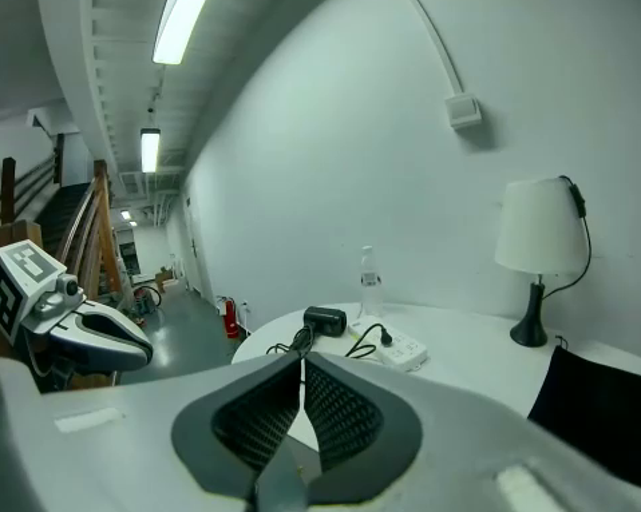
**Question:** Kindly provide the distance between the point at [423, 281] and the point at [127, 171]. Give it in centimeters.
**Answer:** 411.6 cm

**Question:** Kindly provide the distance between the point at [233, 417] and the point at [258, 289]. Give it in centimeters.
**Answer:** 153.9 cm

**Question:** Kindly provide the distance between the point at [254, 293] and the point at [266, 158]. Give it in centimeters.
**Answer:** 103.2 cm

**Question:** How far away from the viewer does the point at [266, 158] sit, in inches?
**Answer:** 44.2 in

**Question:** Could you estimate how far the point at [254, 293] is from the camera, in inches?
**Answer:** 62.2 in

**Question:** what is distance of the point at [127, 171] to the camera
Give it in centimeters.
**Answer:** 232.7 cm

